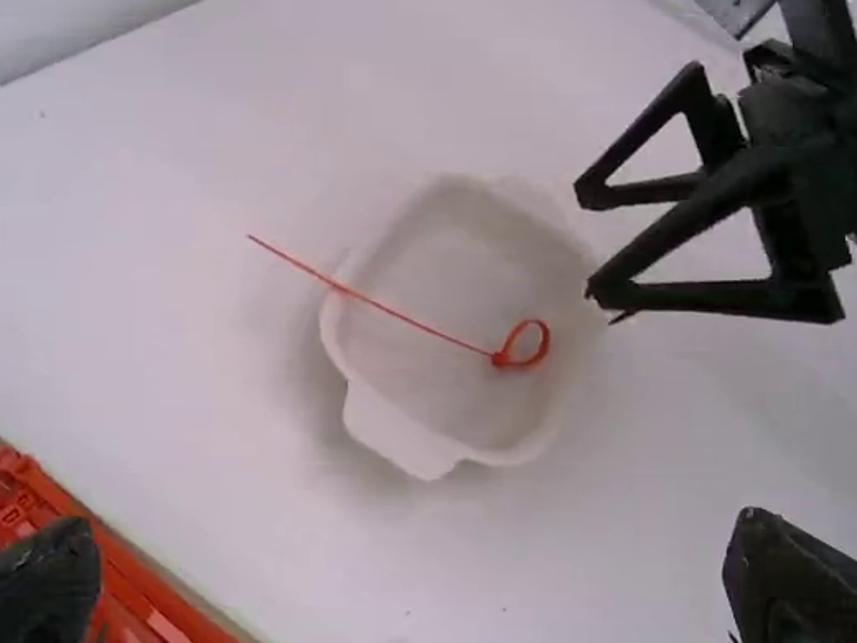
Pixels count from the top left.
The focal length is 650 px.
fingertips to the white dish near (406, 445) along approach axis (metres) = 0.171
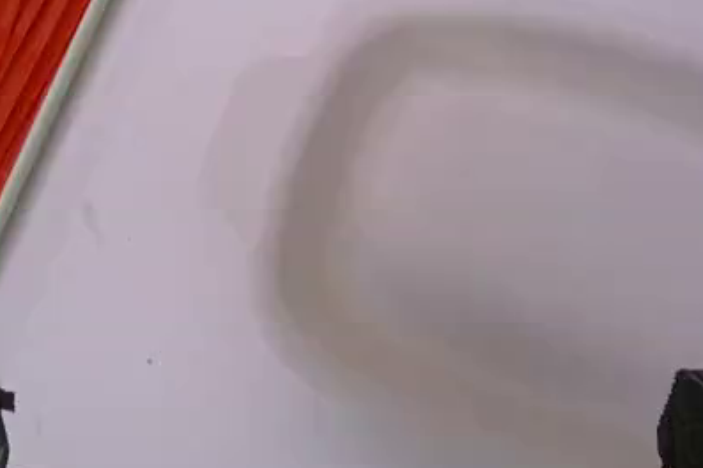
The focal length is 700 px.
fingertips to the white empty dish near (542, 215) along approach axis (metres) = 0.150
